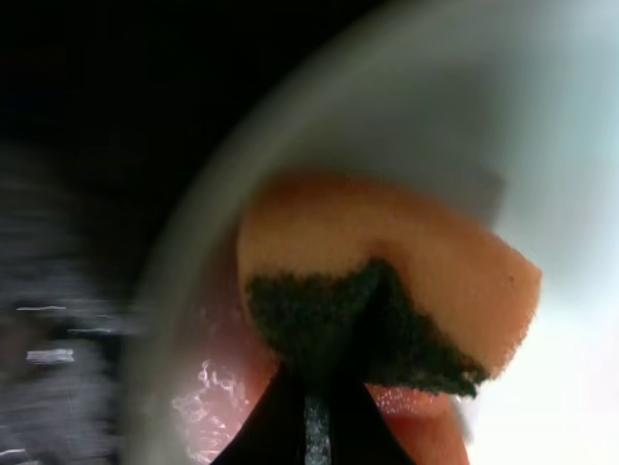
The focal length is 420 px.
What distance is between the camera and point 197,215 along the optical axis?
84 mm

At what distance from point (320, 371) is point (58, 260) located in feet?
0.187

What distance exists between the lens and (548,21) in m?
0.076

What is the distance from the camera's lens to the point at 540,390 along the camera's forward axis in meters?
0.109

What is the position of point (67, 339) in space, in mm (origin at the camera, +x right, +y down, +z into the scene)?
(-52, 23, 90)

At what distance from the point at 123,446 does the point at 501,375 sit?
96 mm

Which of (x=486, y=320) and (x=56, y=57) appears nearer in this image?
(x=56, y=57)

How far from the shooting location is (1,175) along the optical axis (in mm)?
77

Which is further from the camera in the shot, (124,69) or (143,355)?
(143,355)

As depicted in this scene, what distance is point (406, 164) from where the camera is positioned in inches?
3.32

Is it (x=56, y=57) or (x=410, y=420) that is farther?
(x=410, y=420)

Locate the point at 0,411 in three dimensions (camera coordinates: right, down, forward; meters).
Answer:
(-0.069, 0.040, 0.094)

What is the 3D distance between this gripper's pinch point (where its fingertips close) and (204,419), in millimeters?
29

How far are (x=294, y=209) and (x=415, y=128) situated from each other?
0.029 meters

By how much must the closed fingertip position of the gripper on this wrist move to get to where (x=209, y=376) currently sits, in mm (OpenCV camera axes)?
(-24, -1, 1)

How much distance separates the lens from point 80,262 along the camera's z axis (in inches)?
3.33

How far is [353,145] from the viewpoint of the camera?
0.083 metres

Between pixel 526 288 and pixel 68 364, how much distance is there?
0.340 ft

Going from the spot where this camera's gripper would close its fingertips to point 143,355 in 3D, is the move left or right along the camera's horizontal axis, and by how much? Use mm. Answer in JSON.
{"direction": "left", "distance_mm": 38}

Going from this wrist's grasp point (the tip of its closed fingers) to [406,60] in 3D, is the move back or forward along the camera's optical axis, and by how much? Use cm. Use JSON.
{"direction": "back", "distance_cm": 1.9}

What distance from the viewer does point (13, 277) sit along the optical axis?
3.32 inches

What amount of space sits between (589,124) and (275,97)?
0.063m

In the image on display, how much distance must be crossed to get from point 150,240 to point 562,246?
0.294 feet

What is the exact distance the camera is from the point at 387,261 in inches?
3.37

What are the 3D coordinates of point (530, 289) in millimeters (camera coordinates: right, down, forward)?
(51, 13, 94)
